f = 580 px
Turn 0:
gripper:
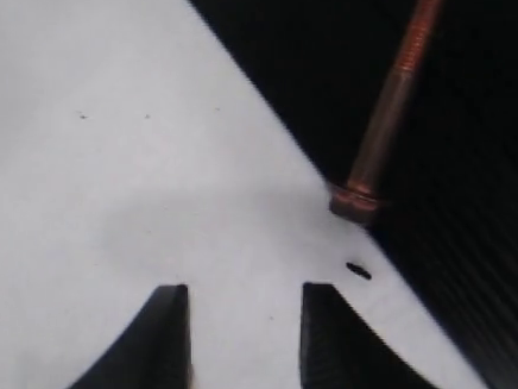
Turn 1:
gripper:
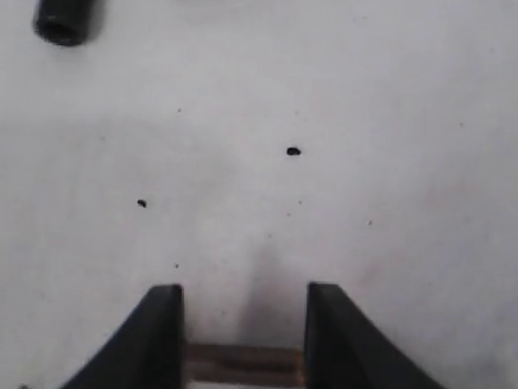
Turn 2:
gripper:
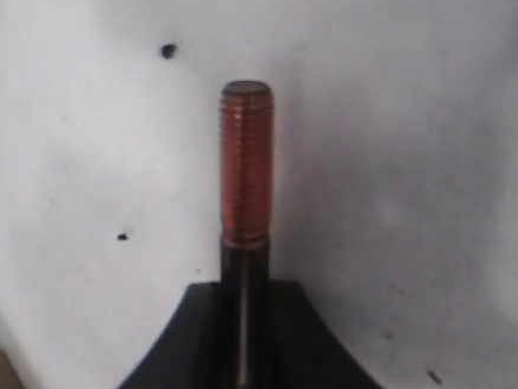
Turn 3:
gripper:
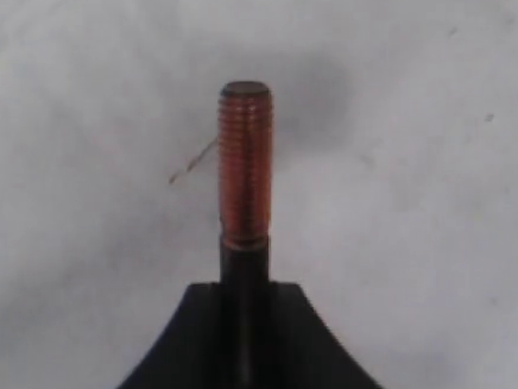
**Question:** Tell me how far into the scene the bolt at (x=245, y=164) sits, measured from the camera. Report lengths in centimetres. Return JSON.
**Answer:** {"answer_cm": 10.7}

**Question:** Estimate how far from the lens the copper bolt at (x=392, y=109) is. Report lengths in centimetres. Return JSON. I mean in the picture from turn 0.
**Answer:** {"answer_cm": 19.3}

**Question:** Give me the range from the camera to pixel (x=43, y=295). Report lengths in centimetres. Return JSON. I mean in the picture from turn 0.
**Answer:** {"answer_cm": 24.6}

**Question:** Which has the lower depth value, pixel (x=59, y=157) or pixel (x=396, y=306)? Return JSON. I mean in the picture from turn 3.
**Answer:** {"answer": "pixel (x=59, y=157)"}

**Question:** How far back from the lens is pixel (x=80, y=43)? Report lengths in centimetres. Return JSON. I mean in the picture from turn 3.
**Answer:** {"answer_cm": 13.7}

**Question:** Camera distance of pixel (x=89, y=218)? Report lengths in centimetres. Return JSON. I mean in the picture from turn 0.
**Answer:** {"answer_cm": 24.1}

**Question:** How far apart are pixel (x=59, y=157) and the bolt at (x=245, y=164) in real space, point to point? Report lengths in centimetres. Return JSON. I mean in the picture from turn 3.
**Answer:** {"answer_cm": 5.6}

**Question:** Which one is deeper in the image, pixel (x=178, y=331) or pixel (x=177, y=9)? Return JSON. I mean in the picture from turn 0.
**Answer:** {"answer": "pixel (x=177, y=9)"}

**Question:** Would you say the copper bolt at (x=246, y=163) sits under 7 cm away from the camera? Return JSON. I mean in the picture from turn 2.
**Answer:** {"answer": false}

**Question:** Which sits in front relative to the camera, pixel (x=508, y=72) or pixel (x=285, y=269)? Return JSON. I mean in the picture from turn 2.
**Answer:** {"answer": "pixel (x=508, y=72)"}

